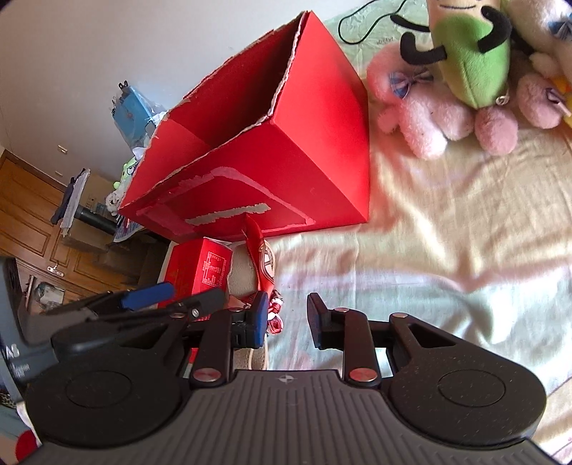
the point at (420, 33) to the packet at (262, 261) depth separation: 1.8 inches
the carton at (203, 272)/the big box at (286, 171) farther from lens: the carton
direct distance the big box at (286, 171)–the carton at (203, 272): 6.6 inches
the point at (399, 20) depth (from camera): 6.2 inches
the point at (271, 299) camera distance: 9.3 inches
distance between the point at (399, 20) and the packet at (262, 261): 9.8 inches
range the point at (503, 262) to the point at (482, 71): 5.2 inches
